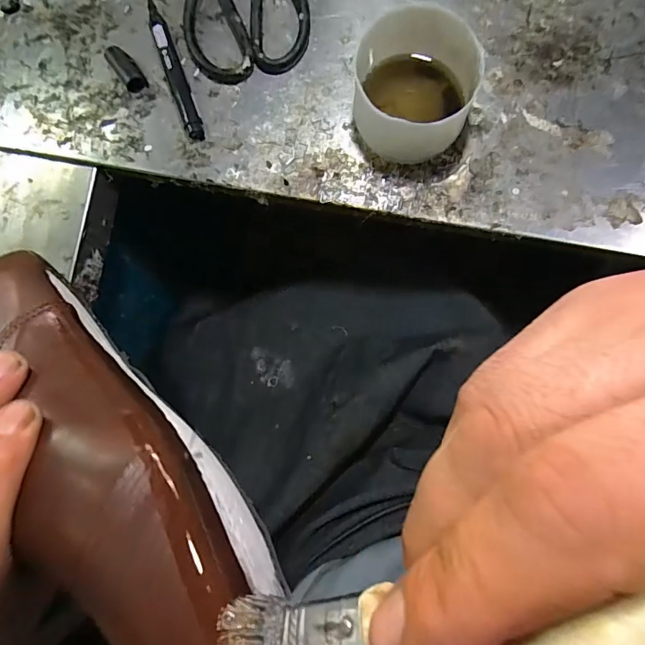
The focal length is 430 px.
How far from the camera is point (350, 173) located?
0.366m

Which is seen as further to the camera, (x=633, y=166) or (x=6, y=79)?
(x=6, y=79)

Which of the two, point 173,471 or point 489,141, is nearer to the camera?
point 173,471

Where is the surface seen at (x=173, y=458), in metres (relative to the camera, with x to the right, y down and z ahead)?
(-0.051, 0.047, 0.152)

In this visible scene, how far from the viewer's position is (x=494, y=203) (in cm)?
35.6

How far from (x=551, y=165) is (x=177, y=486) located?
0.368 meters

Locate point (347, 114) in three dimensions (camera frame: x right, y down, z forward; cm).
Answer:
(2.2, -17.8, 37.0)

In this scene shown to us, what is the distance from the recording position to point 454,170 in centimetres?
35.9

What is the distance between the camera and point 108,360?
200 mm

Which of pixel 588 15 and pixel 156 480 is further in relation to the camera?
pixel 588 15

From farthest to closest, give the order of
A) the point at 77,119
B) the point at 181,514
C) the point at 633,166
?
the point at 77,119 → the point at 633,166 → the point at 181,514

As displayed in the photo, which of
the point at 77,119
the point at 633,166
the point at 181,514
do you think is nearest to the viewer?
the point at 181,514

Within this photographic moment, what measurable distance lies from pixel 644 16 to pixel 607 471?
0.464 meters

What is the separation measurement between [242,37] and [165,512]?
0.384m

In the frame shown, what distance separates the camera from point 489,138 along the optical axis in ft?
1.179

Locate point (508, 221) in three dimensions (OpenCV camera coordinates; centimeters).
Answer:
(15.4, -8.4, 35.4)

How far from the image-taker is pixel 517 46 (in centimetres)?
36.2

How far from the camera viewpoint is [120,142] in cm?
38.3

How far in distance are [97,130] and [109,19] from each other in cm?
10.2

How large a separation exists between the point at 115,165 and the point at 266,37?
0.568 feet

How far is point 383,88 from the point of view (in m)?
0.354

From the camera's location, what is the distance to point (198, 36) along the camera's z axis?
384 mm

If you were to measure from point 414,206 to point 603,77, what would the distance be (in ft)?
0.626
